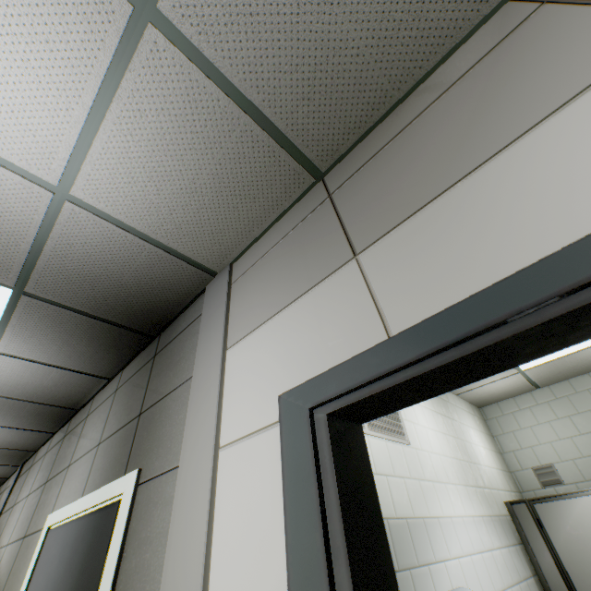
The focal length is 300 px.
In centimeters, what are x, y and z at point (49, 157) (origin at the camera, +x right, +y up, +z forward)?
(-121, 68, 145)

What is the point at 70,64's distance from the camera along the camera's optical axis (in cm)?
119

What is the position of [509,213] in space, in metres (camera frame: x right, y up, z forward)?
(0.59, 0.22, 0.81)

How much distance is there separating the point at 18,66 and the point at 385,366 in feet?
5.92

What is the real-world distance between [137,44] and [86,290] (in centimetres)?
162

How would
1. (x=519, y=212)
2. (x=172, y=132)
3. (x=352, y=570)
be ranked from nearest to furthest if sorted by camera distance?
(x=352, y=570)
(x=519, y=212)
(x=172, y=132)

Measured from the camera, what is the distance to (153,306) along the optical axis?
7.63 ft

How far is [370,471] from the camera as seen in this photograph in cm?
98

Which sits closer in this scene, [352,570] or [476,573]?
[352,570]

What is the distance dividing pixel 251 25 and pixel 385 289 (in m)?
1.15

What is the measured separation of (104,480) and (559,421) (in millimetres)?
5537

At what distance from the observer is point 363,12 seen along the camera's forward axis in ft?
3.79

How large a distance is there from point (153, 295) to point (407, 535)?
8.01 feet

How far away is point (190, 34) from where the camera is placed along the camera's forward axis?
1158 millimetres

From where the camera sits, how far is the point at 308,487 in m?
0.88

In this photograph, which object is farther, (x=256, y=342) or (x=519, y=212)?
(x=256, y=342)

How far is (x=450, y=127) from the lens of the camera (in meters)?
1.11

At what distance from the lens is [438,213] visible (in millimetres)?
986

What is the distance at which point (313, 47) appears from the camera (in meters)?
1.22

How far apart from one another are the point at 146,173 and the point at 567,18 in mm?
1771

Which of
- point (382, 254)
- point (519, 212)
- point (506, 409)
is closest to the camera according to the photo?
point (519, 212)

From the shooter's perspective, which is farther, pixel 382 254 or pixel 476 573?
pixel 476 573

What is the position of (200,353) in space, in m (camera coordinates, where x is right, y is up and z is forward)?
(-0.57, -0.35, 1.79)
